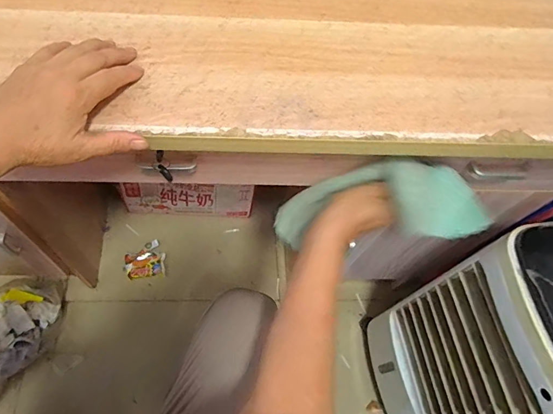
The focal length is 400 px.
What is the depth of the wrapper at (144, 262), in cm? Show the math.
Opposite edges: (125, 274), (165, 254)
Physical size ≈ 11.4 cm
Apparent size = √((165 − 125)² + (274 − 254)²) = 45 px
Depth = focal length × physical size / apparent size = 400 × 11.4 / 45 = 101.3 cm
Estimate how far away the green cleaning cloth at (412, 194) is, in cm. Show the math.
Opposite edges: (274, 222), (484, 207)
Physical size ≈ 24.8 cm
Apparent size = √((484 − 274)² + (222 − 207)²) = 211 px
Depth = focal length × physical size / apparent size = 400 × 24.8 / 211 = 47.0 cm
